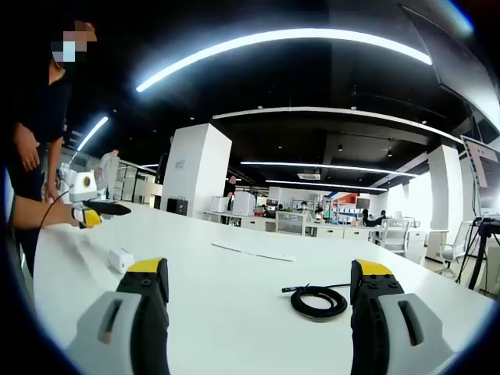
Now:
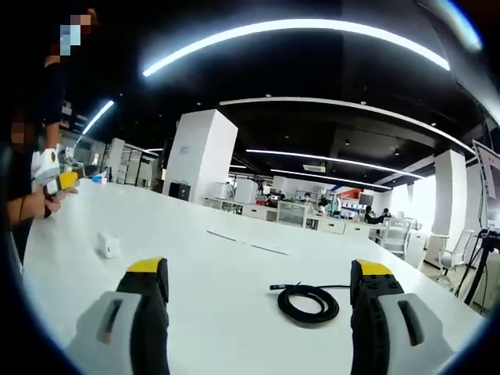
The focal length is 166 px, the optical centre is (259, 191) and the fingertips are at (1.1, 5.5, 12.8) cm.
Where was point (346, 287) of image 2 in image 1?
[349, 286]
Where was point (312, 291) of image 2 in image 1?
[321, 290]
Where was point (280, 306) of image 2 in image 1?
[293, 305]
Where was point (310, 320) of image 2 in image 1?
[321, 315]
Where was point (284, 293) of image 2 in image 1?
[296, 294]
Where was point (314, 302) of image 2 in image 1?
[324, 300]
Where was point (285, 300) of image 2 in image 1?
[298, 300]
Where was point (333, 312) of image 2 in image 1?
[341, 307]
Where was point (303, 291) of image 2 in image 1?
[313, 291]
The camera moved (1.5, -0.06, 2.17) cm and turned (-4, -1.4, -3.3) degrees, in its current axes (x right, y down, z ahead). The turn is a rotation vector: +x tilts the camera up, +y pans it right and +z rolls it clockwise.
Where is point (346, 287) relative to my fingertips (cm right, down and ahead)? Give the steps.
Match in image 1: (349, 286)
Lens distortion: too large to triangulate
Depth by eye ~ 25.6 cm
Right of the camera ~ 17.4 cm
Down from the camera ~ 19.4 cm
Offset = (right, down, depth) - fingertips = (17.4, 19.4, 25.6) - (1.1, 5.5, 12.8) = (16.3, 13.9, 12.8) cm
Would the fingertips close on that exact spot? no
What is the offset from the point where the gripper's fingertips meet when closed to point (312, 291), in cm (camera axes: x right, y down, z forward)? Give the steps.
Match in image 1: (321, 290)
Lens distortion: too large to triangulate
Depth by eye ~ 22.7 cm
Right of the camera ~ 8.8 cm
Down from the camera ~ 16.5 cm
Offset = (right, down, depth) - fingertips = (8.8, 16.5, 22.7) - (1.1, 5.5, 12.8) = (7.7, 11.0, 9.9) cm
Would the fingertips close on that exact spot? no
